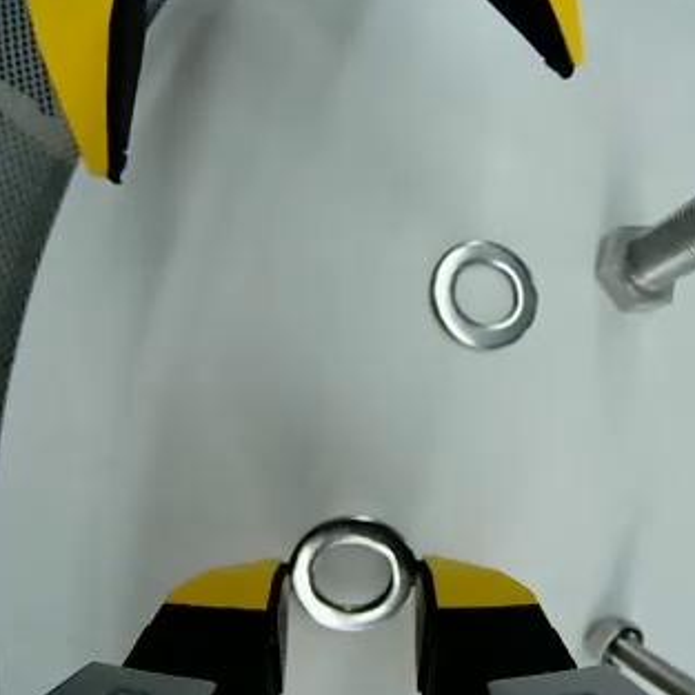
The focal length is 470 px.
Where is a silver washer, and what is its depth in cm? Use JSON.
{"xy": [485, 336], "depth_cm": 14.3}
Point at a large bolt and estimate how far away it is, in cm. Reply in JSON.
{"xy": [642, 263], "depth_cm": 12.7}
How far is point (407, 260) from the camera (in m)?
0.148
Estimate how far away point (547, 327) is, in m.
0.144
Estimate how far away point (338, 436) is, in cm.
14.0
